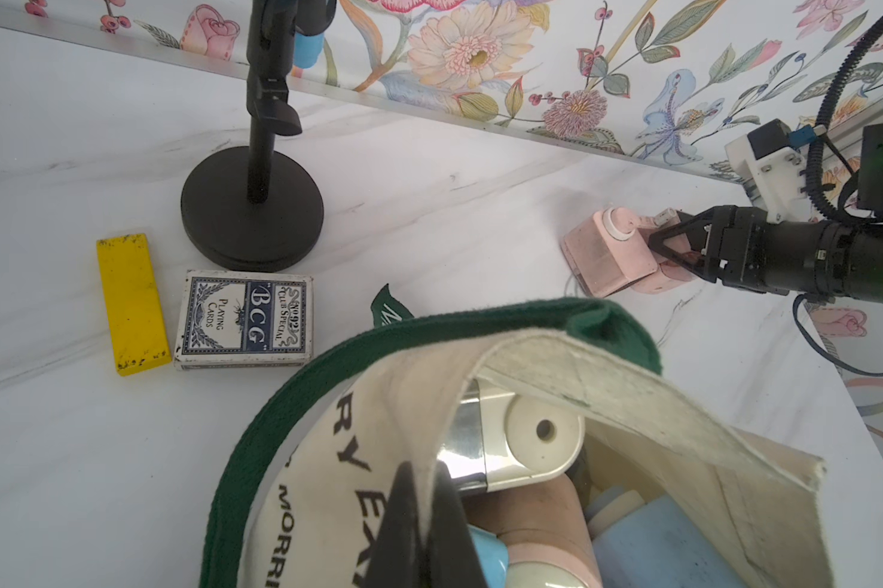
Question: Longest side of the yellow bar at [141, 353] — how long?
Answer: Around 0.09 metres, longest side.

